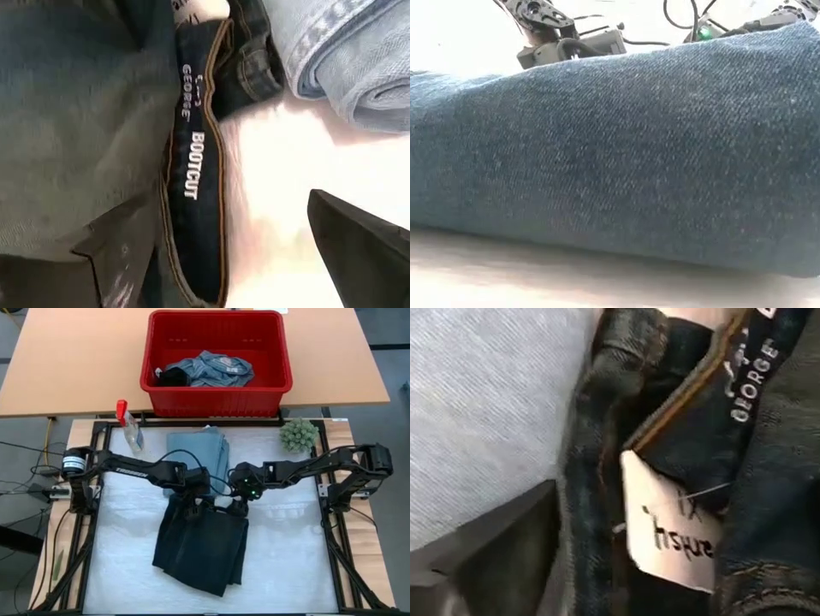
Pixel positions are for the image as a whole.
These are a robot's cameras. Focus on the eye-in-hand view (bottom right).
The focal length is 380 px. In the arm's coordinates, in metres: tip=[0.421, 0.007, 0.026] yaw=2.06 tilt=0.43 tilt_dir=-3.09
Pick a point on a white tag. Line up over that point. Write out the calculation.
White tag: pixel (673, 528)
Going straight down, the gripper lands at: (675, 496)
Gap right in the image ≈ -0.002 m
Gap up in the image ≈ -0.010 m
Image right, in the arm's axes = (cos(yaw), sin(yaw)) = (cos(2.06), sin(2.06)) = (-0.470, 0.883)
Image up, in the arm's axes = (-sin(yaw), cos(yaw)) = (-0.883, -0.470)
Move = gap right · image right + gap up · image up = -0.002 · (-0.470, 0.883) + (-0.010) · (-0.883, -0.470) = (0.010, 0.003) m
Goal = tip + move = (0.421, 0.007) + (0.010, 0.003) = (0.431, 0.010) m
Length of the move = √(0.010² + 0.003²) = 0.010 m
Lined up to begin with (within 0.02 m)? 0.010 < 0.02, so yes
